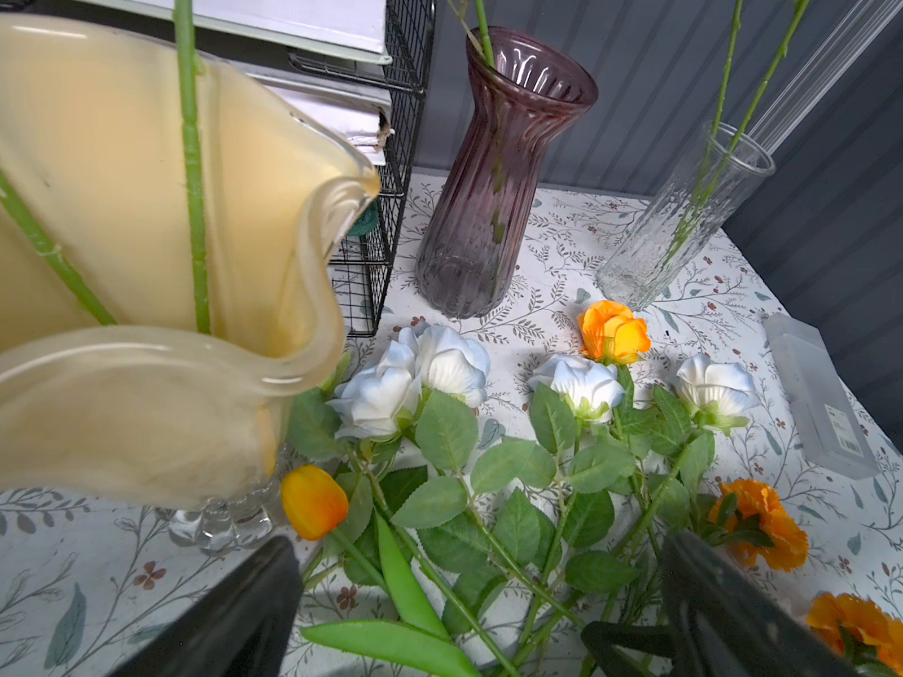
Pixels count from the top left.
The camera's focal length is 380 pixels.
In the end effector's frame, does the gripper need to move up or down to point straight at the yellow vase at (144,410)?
You'd move up.
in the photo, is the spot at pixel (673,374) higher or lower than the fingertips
In the photo, the spot at pixel (673,374) appears higher than the fingertips.
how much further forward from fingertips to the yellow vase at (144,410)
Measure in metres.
About 0.007 m.
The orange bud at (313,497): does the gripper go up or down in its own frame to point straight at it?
Go down.
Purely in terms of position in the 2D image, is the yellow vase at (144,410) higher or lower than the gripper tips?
The yellow vase at (144,410) is higher in the 2D image.
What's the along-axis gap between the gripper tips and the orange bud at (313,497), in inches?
Estimated 4.2 in.
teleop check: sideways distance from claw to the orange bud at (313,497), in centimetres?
Just about 10.2 cm to the left.
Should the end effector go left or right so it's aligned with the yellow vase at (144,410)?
Left, no doubt.
